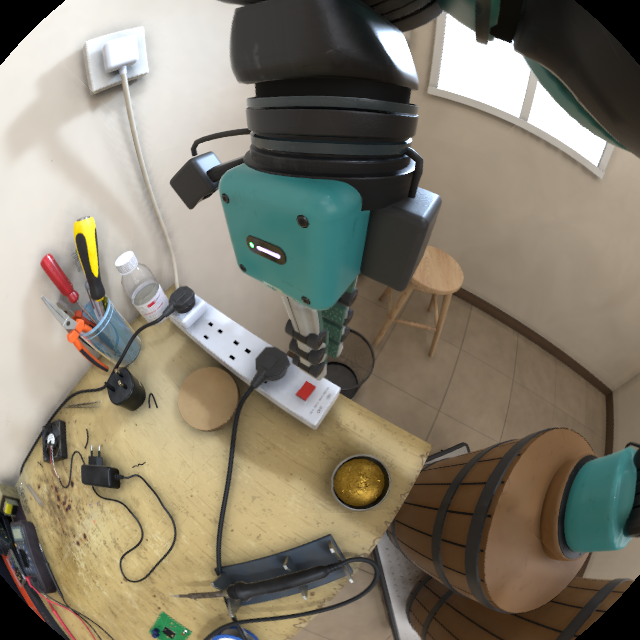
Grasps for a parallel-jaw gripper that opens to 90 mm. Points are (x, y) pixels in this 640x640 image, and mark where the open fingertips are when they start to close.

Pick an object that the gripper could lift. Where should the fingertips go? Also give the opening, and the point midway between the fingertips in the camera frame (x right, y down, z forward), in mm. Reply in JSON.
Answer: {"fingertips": [[112, 411], [135, 366]], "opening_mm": 77, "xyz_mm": [-280, 98, 264]}

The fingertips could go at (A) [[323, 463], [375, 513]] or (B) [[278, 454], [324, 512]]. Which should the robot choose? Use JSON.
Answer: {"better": "A", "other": "misses"}

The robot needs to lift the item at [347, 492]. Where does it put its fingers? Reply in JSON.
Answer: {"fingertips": [[350, 516], [363, 447]]}

